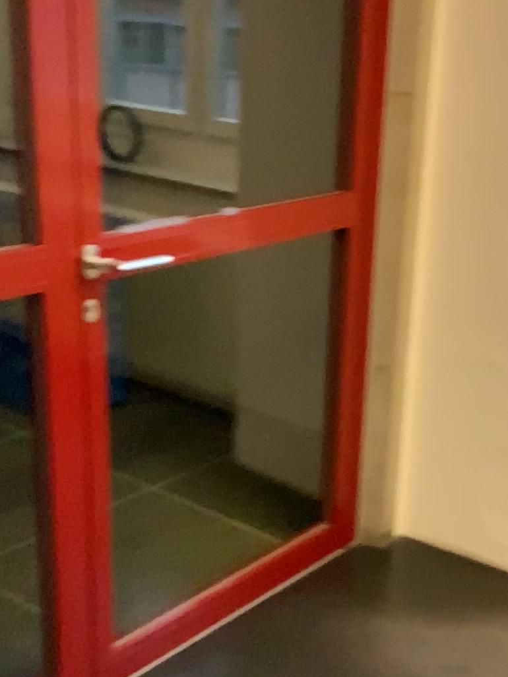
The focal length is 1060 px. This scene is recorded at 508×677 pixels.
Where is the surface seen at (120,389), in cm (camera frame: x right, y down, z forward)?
(-53, 21, 427)

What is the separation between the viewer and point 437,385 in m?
3.08

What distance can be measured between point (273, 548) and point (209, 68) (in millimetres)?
1786

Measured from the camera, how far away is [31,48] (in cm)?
202

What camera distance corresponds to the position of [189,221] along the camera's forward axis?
98.4 inches

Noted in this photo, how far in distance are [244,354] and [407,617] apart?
119 cm

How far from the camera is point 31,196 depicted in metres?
2.14

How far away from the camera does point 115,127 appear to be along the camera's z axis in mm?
4148

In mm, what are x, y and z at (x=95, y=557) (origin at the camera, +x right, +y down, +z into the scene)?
(-353, 490, 2382)

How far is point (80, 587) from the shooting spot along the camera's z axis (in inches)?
94.1

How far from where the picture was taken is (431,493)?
3165 millimetres

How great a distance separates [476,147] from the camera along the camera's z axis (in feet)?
9.27

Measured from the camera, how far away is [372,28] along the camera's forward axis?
2.77 metres

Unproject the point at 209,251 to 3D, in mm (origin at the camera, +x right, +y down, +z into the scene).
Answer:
(-98, -194, 2395)
